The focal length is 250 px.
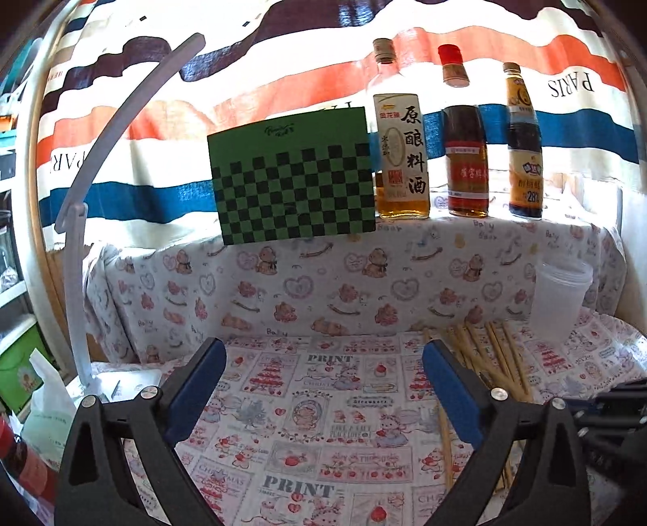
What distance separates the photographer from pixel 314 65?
267mm

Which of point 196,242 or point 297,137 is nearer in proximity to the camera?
point 297,137

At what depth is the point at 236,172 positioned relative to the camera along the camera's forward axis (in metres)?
0.238

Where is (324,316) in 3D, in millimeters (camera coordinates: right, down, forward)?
(3, 60, 319)

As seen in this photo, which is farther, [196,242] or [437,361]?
[196,242]

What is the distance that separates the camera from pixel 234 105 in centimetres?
27.1

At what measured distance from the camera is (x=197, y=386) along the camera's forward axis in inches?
3.07

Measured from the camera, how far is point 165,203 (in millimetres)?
310

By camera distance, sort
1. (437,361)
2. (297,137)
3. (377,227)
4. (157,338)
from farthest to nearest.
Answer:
(157,338), (377,227), (297,137), (437,361)

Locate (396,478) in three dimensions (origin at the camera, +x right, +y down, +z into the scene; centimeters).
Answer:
(5.6, 15.4, 13.0)

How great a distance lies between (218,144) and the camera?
228 mm

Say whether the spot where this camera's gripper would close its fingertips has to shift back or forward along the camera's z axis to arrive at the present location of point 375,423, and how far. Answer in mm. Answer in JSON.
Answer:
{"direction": "forward", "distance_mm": 56}

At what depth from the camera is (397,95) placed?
0.234 m

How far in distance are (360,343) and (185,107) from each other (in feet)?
1.319

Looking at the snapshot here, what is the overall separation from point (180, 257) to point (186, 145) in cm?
16.1

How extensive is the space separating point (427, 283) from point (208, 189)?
32.4cm

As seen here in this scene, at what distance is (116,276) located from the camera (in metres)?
0.327

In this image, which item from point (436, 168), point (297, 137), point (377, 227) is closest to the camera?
point (297, 137)

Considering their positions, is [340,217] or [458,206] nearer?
[340,217]

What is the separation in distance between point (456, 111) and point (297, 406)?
395mm

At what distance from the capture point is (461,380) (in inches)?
2.82

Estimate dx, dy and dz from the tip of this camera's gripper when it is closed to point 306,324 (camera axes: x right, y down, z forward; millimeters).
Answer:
(-21, 37, 194)

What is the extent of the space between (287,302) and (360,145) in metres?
0.205

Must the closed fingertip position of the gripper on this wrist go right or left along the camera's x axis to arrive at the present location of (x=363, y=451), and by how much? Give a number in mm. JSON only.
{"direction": "right", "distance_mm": 34}

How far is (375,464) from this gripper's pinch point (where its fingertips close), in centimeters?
12.4

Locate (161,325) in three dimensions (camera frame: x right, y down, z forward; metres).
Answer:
(-0.281, 0.096, 0.363)

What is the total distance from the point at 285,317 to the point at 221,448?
0.618 feet
